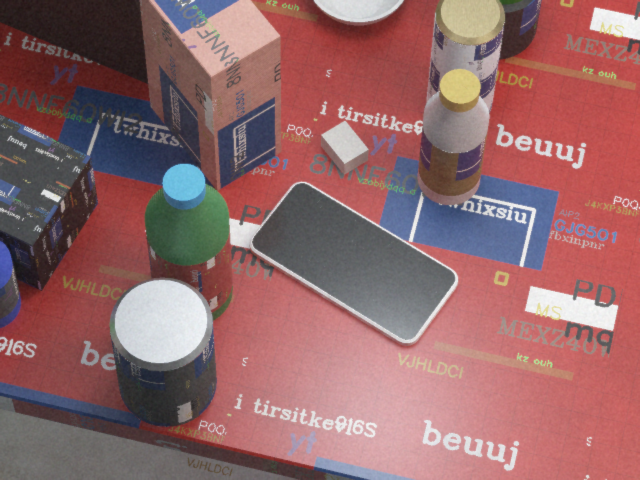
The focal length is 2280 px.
Would a 0.08 ft slot accommodate the bottle at (453, 139) widthwise?
=> no
How far away from the viewer does the box at (215, 82) sit (feet)?
=> I'd say 5.5 ft.
What is the distance between the camera and the bottle at (453, 139) (feet)?
=> Maybe 5.6 ft.
Could you estimate how far the block at (344, 147) is from the camera (feet)?
=> I'd estimate 5.9 ft.
Is the block at (344, 147) more than 0.048 ft in width?
=> yes
